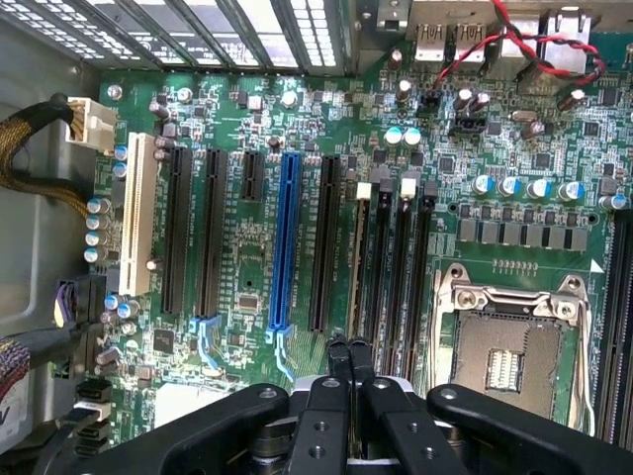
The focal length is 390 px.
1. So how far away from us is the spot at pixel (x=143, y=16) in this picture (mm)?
158 millimeters
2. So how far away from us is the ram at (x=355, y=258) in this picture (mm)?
196 millimeters
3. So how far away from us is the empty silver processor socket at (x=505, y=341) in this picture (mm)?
193 millimeters
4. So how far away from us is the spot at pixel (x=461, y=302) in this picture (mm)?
192 millimeters
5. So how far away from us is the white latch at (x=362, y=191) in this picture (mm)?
183 millimeters
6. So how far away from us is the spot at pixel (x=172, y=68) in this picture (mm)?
211 millimeters
